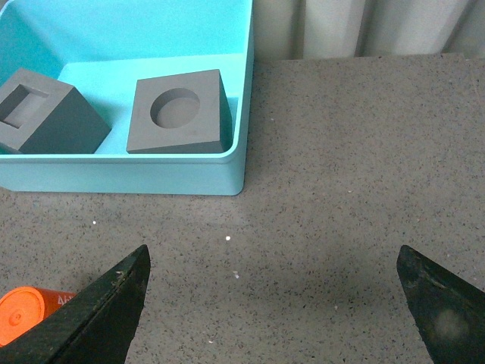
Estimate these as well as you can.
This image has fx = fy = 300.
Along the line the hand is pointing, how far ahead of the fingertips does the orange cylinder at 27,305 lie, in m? 0.08
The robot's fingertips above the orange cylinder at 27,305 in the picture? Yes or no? Yes.
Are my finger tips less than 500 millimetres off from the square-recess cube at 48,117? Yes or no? Yes.
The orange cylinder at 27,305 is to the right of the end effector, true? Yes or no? No.
